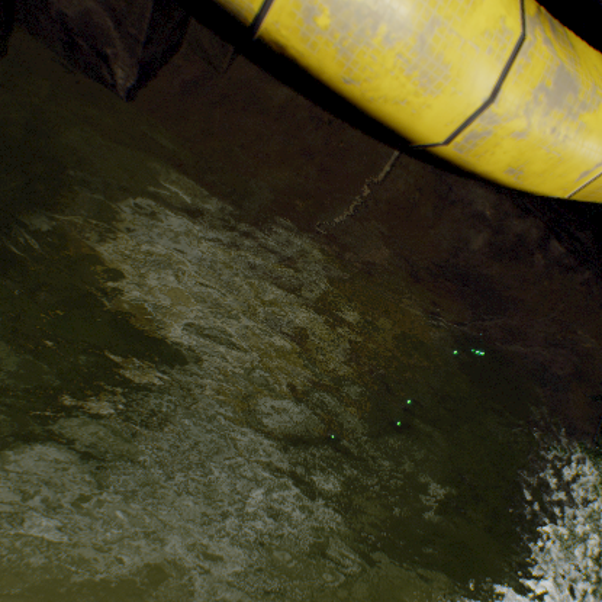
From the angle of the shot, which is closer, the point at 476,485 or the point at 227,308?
the point at 227,308

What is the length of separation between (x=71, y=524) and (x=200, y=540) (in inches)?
12.9

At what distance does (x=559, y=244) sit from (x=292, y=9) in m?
1.60

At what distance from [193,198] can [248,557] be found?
113 cm

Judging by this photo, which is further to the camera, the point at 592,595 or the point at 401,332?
the point at 592,595

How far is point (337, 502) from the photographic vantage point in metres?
1.62

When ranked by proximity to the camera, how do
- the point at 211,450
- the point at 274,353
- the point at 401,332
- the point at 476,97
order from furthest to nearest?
the point at 401,332 > the point at 274,353 > the point at 211,450 > the point at 476,97

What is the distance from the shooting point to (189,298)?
4.71 ft

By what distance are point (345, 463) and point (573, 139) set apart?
44.4 inches

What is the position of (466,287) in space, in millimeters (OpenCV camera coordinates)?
(691, -51, 1874)

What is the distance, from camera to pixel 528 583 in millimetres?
1587

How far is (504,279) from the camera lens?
193 cm

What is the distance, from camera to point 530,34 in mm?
1037

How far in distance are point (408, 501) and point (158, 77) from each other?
164 centimetres

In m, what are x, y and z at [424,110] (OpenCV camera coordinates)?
(0.29, -0.45, 1.09)

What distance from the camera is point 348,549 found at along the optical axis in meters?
1.59

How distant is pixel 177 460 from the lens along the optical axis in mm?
1341

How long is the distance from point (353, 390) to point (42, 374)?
905 mm

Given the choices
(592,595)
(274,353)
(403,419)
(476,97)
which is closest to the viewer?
(476,97)

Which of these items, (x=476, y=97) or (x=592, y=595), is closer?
(x=476, y=97)

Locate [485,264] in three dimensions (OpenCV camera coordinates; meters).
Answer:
(0.79, -0.15, 1.91)

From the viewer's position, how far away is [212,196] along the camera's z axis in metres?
1.60

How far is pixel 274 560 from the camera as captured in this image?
1.40m
